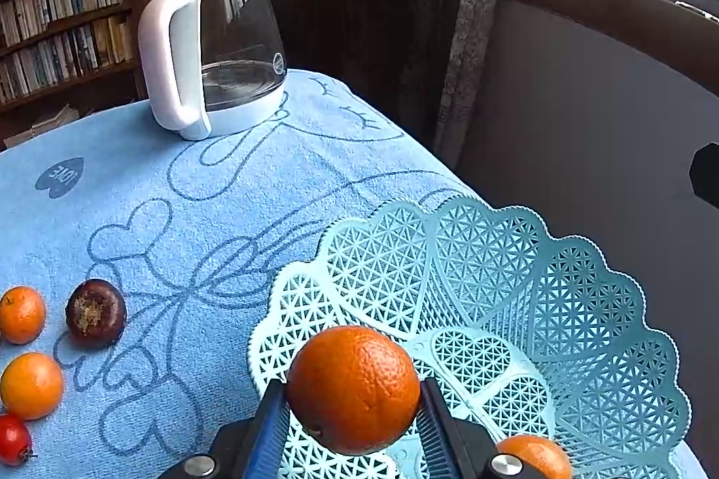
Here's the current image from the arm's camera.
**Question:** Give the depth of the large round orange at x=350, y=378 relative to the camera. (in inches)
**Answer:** Looks like 4.0 in.

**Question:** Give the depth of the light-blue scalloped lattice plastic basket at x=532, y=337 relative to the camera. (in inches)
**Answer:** Looks like 8.9 in.

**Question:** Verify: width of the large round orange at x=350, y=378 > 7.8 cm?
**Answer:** No

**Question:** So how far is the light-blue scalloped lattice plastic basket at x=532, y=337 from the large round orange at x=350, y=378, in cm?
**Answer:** Just about 16.8 cm.

